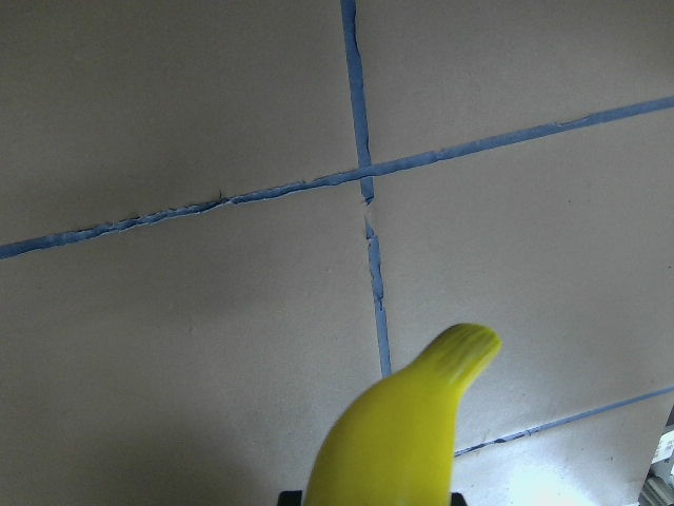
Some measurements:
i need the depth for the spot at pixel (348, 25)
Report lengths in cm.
approximately 32.1 cm
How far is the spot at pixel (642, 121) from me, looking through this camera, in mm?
approximately 417 mm
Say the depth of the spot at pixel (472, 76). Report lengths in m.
approximately 0.360 m
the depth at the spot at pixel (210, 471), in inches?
approximately 19.9 in
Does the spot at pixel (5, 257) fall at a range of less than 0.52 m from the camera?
yes
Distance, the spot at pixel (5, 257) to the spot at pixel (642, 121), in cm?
approximately 51.2 cm
